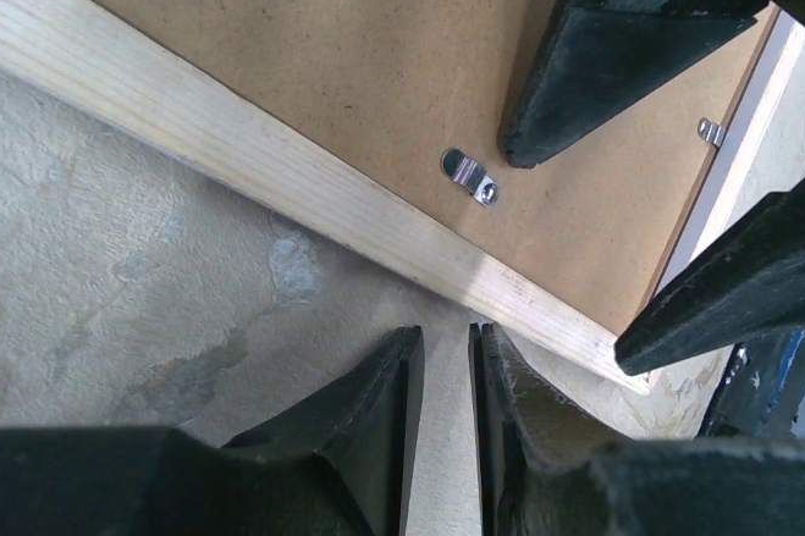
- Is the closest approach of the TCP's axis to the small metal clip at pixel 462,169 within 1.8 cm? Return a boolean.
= False
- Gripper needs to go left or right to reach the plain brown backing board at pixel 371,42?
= left
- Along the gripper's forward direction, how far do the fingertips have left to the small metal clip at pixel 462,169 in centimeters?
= 2.7
